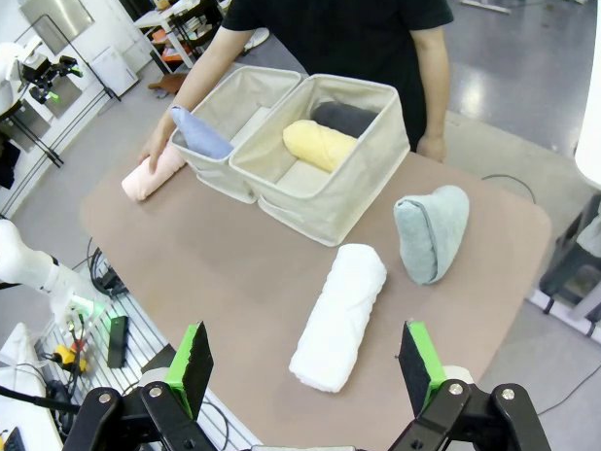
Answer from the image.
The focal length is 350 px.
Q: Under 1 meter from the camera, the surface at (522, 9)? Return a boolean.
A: false
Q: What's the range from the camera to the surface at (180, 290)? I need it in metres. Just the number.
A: 0.70
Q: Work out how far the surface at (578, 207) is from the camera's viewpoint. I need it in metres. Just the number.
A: 1.34
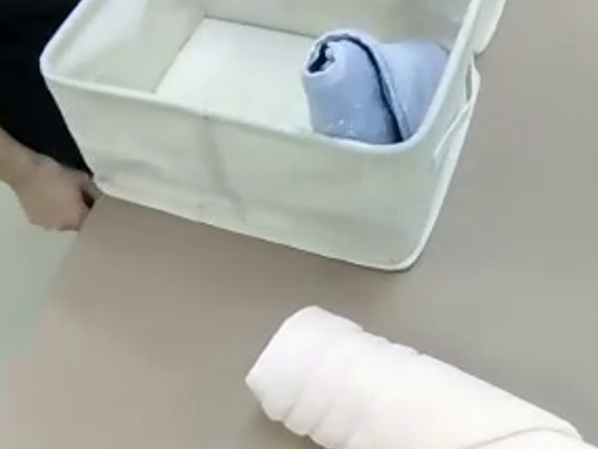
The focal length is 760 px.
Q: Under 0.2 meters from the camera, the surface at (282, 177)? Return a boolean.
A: false
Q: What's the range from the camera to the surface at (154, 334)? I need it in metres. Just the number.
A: 0.55
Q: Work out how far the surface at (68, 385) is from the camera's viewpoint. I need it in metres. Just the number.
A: 0.54
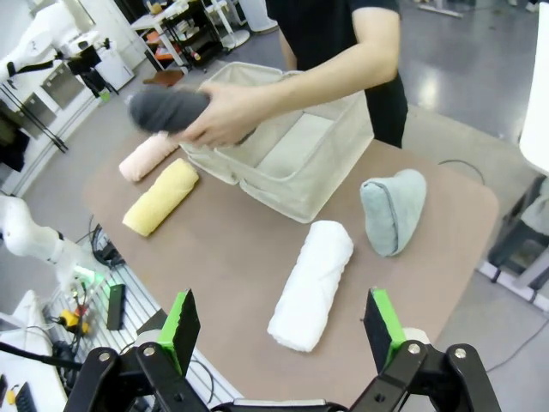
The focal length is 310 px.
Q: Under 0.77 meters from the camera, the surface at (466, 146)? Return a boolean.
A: false
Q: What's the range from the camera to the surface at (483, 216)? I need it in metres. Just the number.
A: 0.50
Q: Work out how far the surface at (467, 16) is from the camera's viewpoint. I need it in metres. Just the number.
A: 2.18
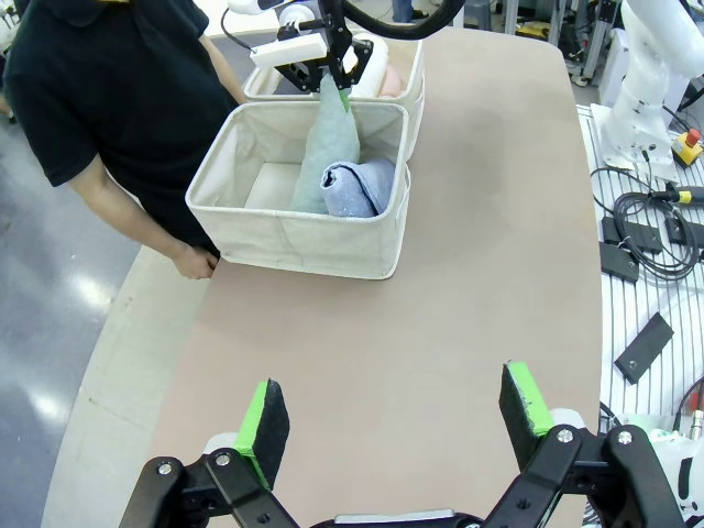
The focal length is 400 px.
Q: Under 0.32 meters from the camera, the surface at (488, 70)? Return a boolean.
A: false
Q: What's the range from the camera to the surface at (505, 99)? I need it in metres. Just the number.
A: 0.73
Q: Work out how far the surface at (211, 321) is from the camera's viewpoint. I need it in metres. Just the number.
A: 0.57
